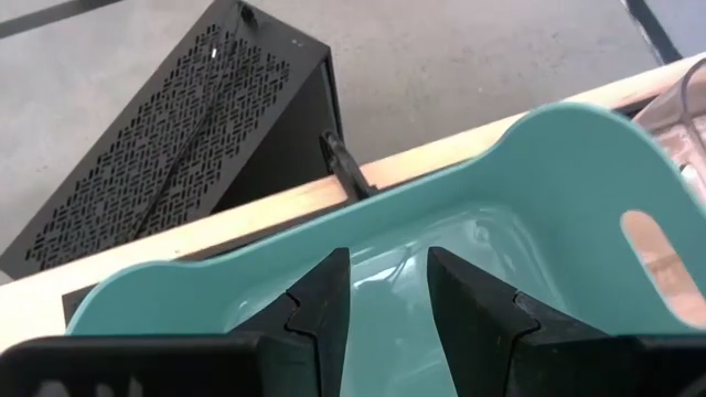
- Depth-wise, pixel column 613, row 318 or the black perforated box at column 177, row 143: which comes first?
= pixel column 613, row 318
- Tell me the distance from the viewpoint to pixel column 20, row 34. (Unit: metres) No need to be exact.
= 1.29
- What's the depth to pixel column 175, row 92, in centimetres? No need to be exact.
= 60
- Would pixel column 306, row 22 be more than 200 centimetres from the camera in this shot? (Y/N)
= N.
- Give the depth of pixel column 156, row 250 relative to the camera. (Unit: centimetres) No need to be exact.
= 26
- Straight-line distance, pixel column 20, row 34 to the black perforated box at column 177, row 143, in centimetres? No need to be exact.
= 127
